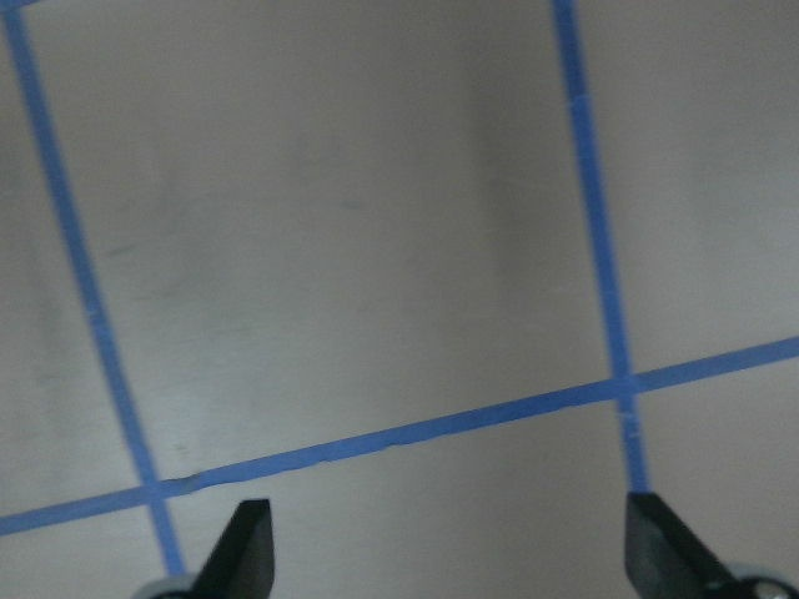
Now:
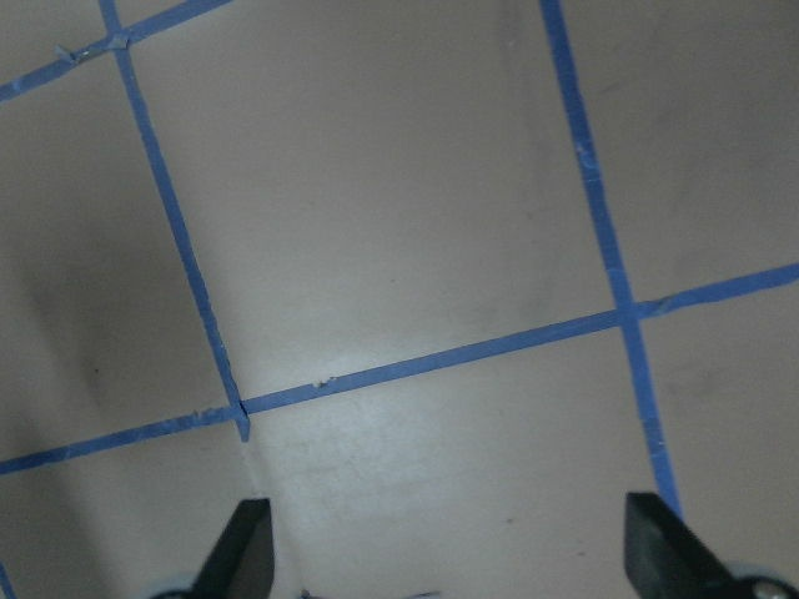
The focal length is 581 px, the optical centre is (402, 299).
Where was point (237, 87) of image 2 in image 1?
out of view
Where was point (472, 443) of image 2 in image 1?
out of view
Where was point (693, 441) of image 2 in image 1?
out of view
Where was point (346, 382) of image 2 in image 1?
out of view
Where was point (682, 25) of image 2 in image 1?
[190, 192]
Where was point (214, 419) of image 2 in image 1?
out of view
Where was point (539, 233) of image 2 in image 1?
[54, 401]
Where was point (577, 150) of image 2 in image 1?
[88, 314]
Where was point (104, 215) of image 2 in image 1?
out of view
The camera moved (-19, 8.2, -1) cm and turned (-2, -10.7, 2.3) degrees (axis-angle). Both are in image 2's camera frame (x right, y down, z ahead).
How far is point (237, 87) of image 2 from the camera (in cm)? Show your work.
In image 1: out of view, so can't triangulate
Depth ≈ 34.0 cm
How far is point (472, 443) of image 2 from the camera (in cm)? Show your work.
In image 1: out of view, so can't triangulate
Depth ≈ 35.4 cm
